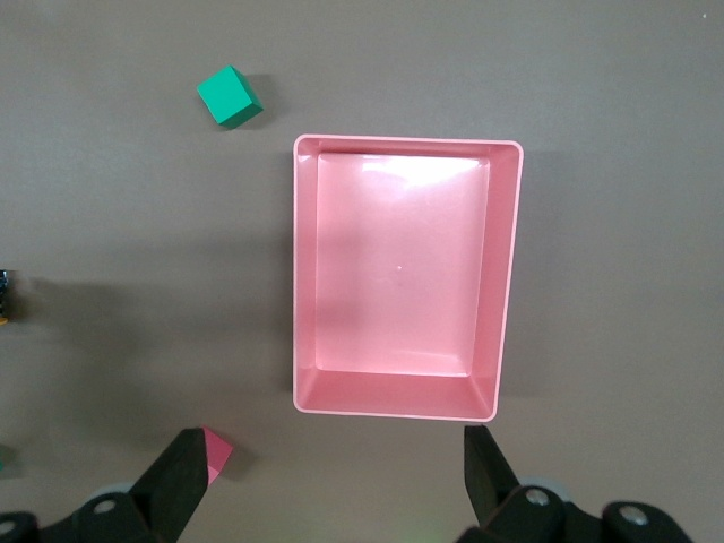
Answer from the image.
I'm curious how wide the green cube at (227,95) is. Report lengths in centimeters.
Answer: It measures about 5.6 centimeters.
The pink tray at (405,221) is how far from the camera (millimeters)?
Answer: Its depth is about 571 millimeters.
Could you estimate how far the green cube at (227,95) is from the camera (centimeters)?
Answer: 50.5 centimeters or so.
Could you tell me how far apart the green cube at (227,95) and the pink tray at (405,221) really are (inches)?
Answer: Close to 10.3 inches.
